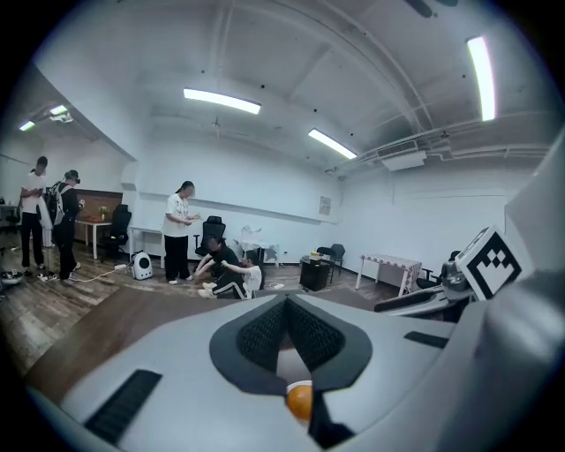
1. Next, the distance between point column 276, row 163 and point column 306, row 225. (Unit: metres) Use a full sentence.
Measured point to point, point column 276, row 163 and point column 306, row 225 are 2.10 m apart.
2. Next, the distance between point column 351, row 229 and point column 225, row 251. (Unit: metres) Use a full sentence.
Measured point to point, point column 351, row 229 and point column 225, row 251 are 3.83 m apart.
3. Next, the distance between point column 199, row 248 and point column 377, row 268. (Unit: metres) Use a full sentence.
Measured point to point, point column 199, row 248 and point column 377, row 268 are 4.55 m apart.
